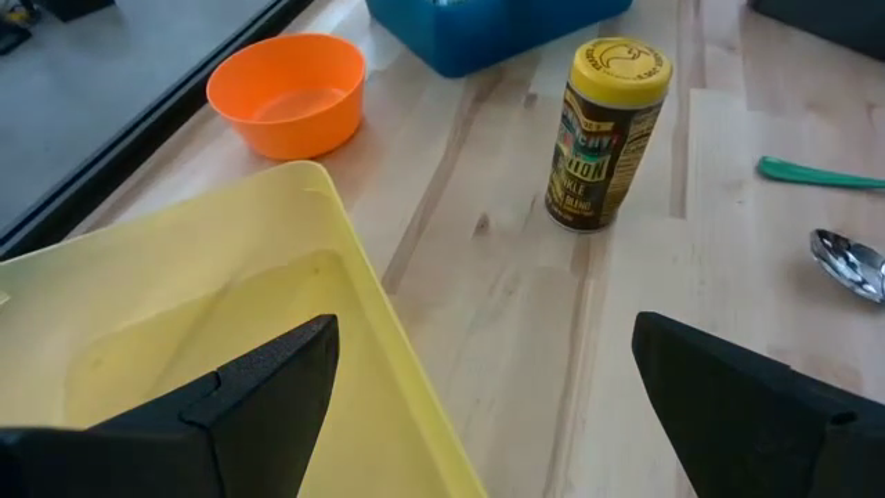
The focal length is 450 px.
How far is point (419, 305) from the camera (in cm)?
26.7
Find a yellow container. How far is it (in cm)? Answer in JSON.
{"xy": [152, 298], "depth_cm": 26.2}
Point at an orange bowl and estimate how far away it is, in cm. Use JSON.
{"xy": [284, 89], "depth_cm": 38.6}
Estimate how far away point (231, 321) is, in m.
0.266
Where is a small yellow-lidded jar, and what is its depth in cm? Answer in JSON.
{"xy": [622, 71], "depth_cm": 21.4}
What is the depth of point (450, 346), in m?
0.250
